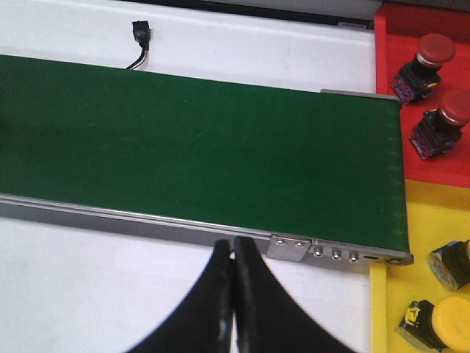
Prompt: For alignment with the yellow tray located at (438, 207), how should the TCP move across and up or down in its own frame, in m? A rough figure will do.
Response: right: 0.20 and down: 0.10

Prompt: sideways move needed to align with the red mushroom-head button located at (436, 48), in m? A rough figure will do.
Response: right: 0.20

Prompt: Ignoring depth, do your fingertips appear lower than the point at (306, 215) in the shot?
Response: yes

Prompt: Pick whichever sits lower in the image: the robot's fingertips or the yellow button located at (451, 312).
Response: the yellow button located at (451, 312)

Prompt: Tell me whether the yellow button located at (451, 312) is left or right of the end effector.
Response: right

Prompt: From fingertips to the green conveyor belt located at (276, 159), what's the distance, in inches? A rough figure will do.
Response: 8

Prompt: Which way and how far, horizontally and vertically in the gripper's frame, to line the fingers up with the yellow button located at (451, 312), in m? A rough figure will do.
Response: right: 0.15 and down: 0.12

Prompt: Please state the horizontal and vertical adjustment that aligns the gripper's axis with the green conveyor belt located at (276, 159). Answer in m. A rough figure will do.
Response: right: 0.03 and down: 0.04

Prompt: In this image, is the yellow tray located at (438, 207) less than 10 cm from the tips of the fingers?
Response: no

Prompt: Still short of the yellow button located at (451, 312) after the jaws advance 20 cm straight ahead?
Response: no

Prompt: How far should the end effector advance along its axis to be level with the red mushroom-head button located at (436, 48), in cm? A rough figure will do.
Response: 29

